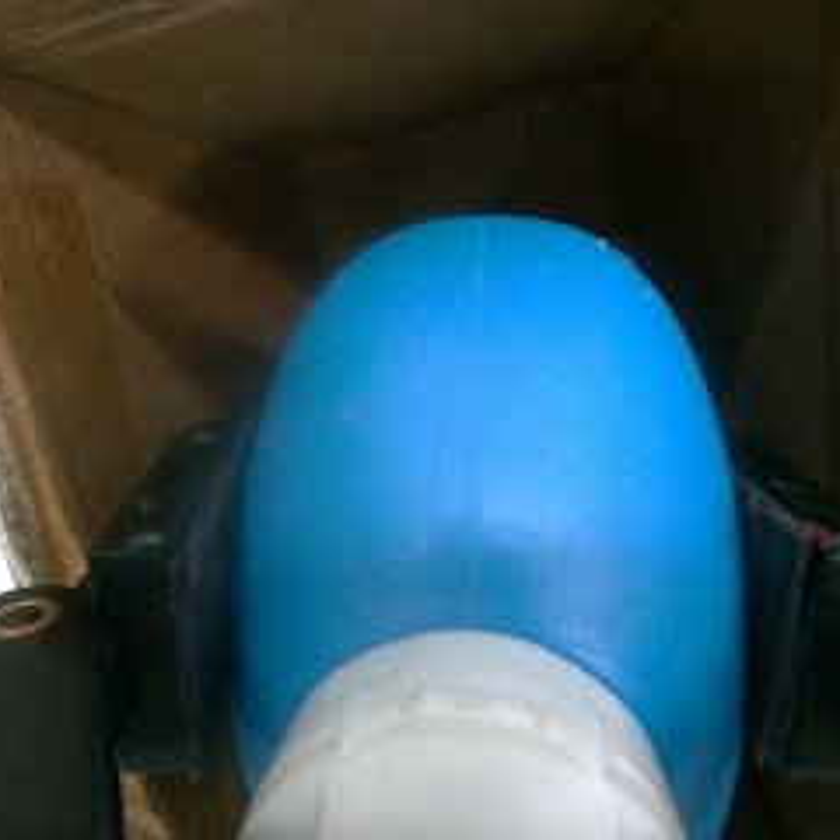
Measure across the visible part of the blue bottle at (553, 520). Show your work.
Physical size ≈ 5.3 cm
Edge pixels: (246, 490), (737, 539)
Apparent size = √((737 - 246)² + (539 - 490)²) = 493 px
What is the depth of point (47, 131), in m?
0.092
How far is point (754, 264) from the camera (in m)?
0.118
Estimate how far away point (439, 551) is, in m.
0.072
